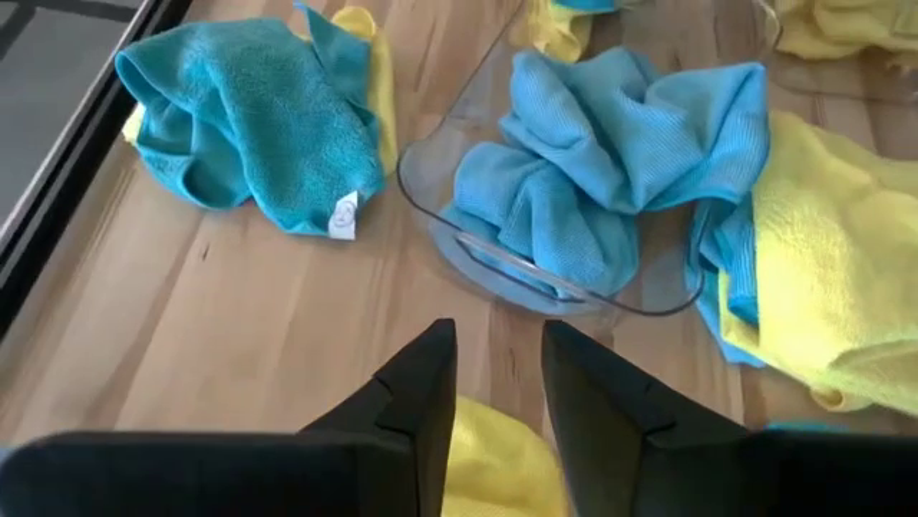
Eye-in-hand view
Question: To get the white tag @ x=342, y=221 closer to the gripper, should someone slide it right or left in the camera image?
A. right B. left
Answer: A

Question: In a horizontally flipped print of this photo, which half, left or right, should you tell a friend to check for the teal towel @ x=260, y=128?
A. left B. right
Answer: B

